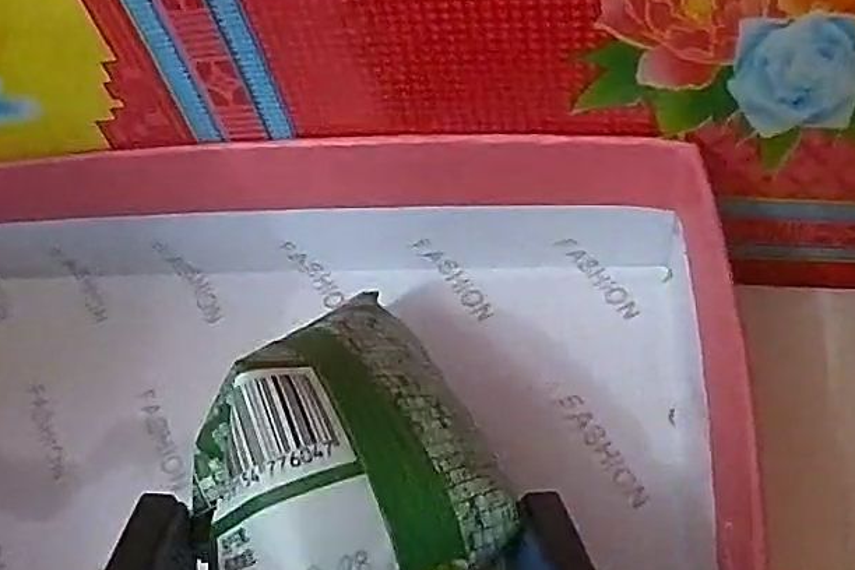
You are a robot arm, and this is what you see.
Question: If the green packet at (349, 493) marks the destination, how far should the barcode at (280, 412) travel left/right, up/down and forward/back as the camera sees it? A rough figure will do.
Answer: right by 1 cm, down by 1 cm and back by 1 cm

Question: Given a maximum jaw aperture of 3 cm, is the barcode too wide to be grasped between the jaws?
Options: No | Yes
Answer: No

